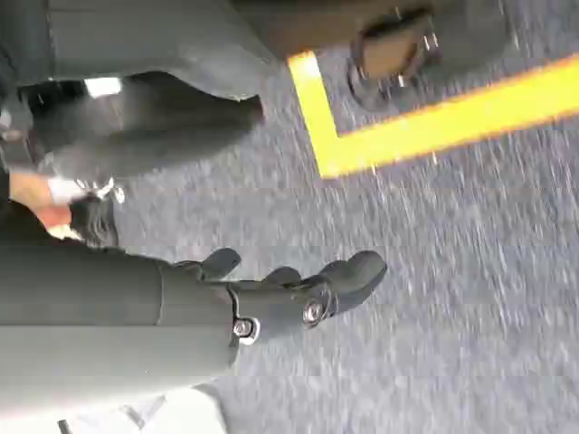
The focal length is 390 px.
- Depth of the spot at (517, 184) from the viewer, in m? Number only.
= 0.530
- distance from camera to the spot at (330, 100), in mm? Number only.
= 654
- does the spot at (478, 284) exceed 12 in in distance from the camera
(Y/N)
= Y
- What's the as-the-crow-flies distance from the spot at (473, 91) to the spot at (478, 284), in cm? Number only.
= 28.2
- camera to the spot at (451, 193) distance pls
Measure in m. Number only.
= 0.583
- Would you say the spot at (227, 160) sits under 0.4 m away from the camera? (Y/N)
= N
